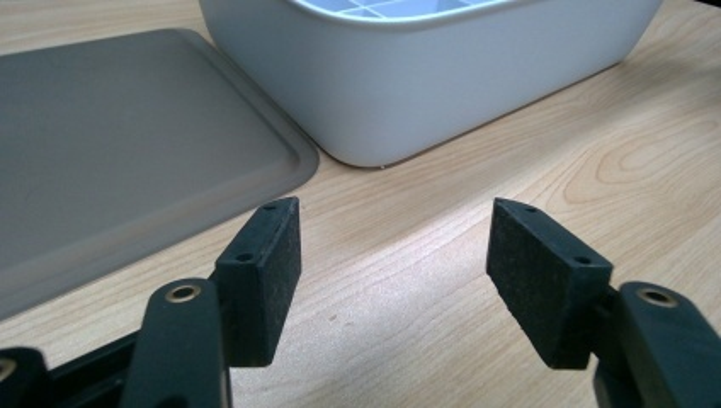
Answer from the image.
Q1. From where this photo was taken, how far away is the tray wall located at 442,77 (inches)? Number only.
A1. 6.8

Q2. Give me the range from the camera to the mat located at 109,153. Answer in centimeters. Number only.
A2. 19.6

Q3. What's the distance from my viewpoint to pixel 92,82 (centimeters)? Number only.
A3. 24.6

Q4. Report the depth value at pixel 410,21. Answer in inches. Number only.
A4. 5.5

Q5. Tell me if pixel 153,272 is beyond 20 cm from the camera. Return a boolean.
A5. false

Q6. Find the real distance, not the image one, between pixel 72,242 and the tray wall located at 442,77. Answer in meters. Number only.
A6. 0.179

